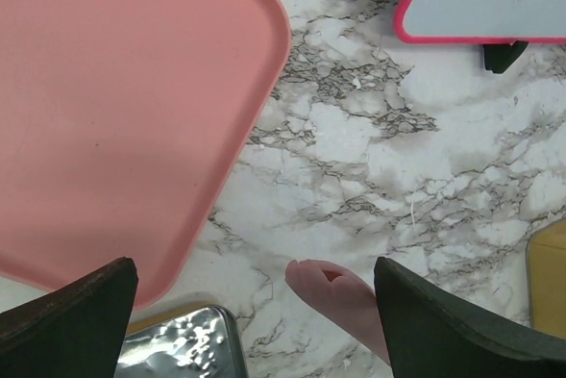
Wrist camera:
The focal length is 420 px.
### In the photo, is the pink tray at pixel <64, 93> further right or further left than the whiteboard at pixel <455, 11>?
left

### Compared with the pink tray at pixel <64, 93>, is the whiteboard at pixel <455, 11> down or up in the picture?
up

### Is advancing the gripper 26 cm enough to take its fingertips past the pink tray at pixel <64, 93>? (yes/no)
Yes

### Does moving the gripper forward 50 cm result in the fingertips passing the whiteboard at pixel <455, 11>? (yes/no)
Yes

